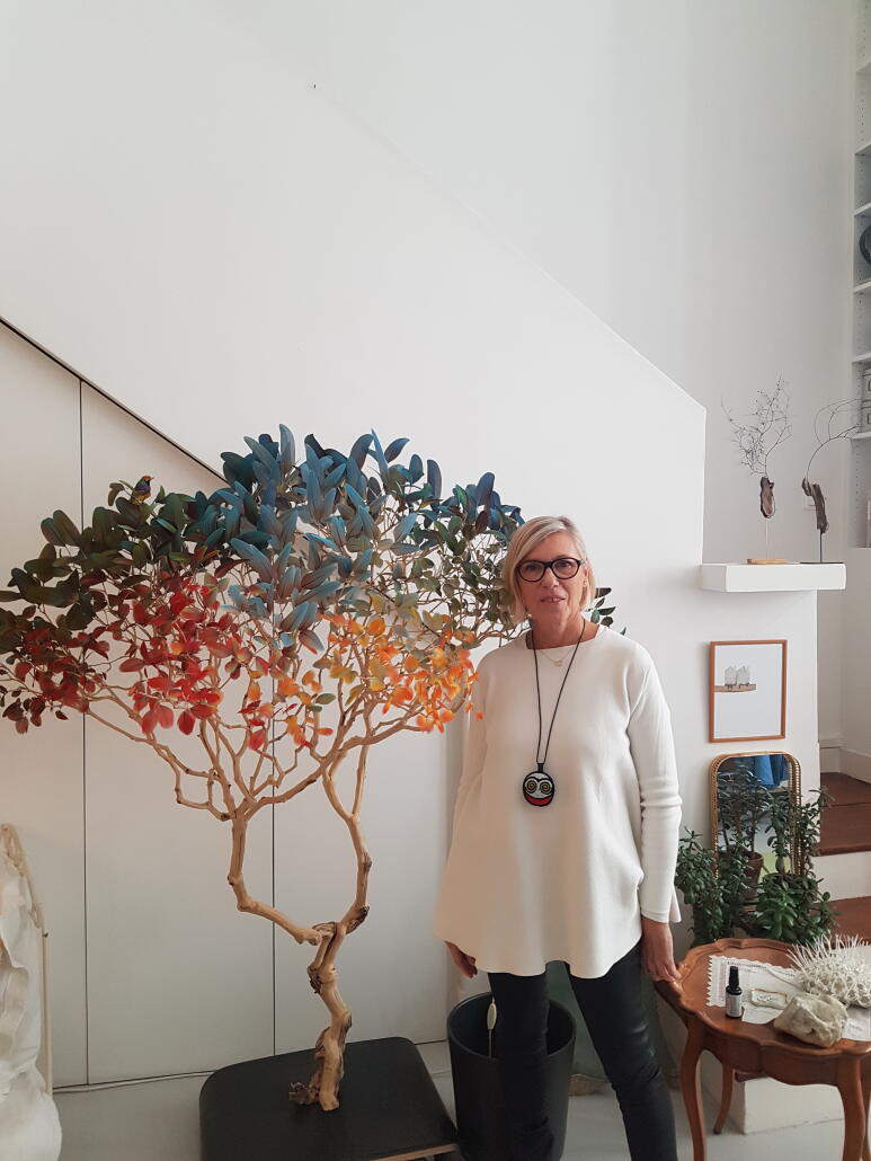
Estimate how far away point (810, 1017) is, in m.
1.87
